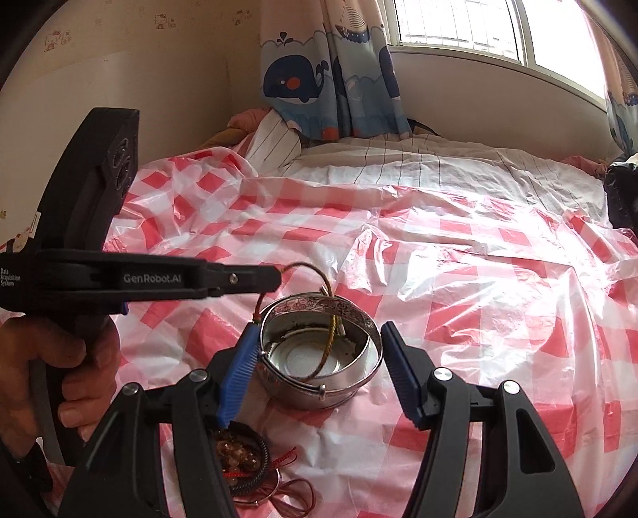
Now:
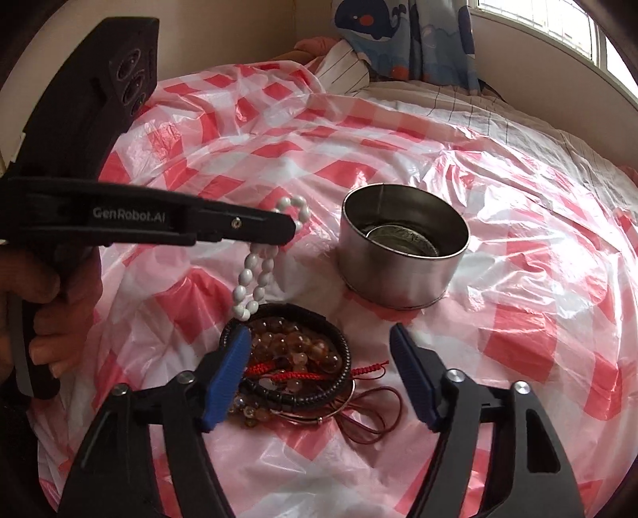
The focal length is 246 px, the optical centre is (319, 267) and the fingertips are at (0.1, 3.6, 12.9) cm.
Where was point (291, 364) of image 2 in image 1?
[228, 465]
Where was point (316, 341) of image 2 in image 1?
[238, 448]
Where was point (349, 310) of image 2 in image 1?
[271, 418]
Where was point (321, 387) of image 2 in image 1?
[249, 480]
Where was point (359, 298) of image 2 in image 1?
[279, 406]
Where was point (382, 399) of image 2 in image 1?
[301, 486]
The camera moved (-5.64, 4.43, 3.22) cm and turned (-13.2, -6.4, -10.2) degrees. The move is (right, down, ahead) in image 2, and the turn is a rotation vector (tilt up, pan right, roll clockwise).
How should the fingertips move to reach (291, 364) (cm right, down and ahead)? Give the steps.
In image 1: (228, 465)
Lens distortion: too large to triangulate
Depth ≈ 12.7 cm
Right of the camera ≈ -1.5 cm
Down from the camera ≈ 5.4 cm
From the fingertips = (right, down, depth) - fingertips = (-1.5, 5.4, 12.7) - (0.1, 3.6, 12.9) = (-1.6, 1.8, -0.2) cm
Between the fingers? maybe
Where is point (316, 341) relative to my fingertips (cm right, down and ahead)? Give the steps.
In image 1: (238, 448)
Lens distortion: too large to triangulate
Depth ≈ 12.9 cm
Right of the camera = (x - centre x) · depth / focal length = (316 - 319) · 12.9 / 246 = -0.2 cm
Down from the camera = (y - centre y) · depth / focal length = (341 - 267) · 12.9 / 246 = 3.9 cm
From the fingertips = (right, down, depth) - fingertips = (-0.2, 3.9, 12.9) - (0.1, 3.6, 12.9) = (-0.3, 0.3, 0.0) cm
Between the fingers? yes
